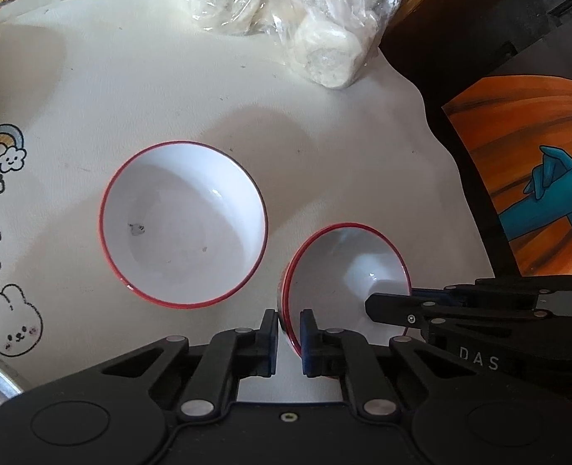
At what distance from the camera does pixel <542, 214> appear, in millimeters? Leave out the unit.
Answer: 449
At what distance from the camera does pixel <349, 97> appear, in millimeters? Leave out the unit.
Answer: 289
At what distance from the camera does pixel <399, 33> appear, in millimeters? Leave out the unit.
Answer: 350
At what distance from the camera does pixel <487, 346> appear, in millimeters? Leave out the unit.
Answer: 99
At what distance from the camera does pixel <161, 152> appear, in millimeters? Leave out the unit.
Answer: 157
At what distance from the camera does pixel <512, 115> appear, in millimeters? Leave out the unit.
Answer: 433
Checking: how far is pixel <467, 290> from my camera right now, in millimeters? Leave out the unit.
Answer: 167
How far is pixel <512, 115> from pixel <349, 97>, in millimeters? Leave out the unit.
Answer: 387
